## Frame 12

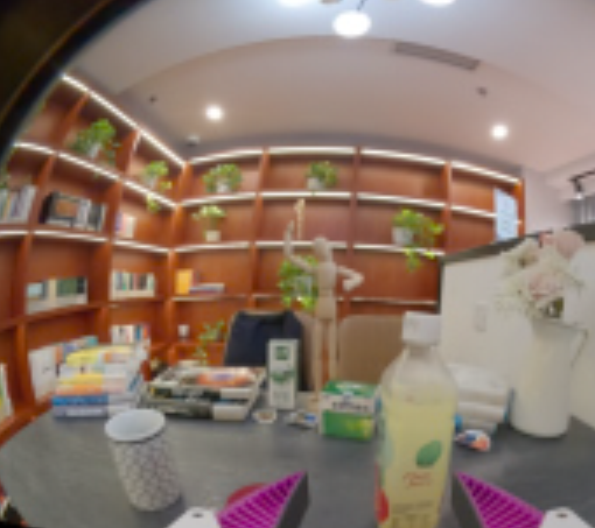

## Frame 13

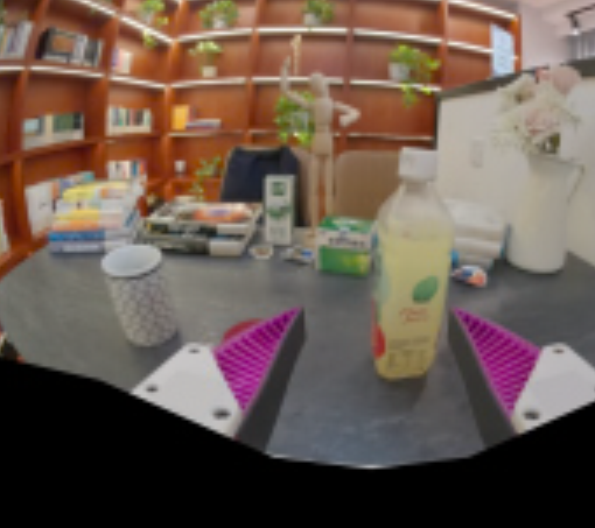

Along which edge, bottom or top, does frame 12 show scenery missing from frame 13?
Top

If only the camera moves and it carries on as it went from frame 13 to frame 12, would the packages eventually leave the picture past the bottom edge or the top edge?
The bottom edge

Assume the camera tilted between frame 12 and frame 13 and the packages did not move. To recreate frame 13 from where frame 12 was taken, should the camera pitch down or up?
Down

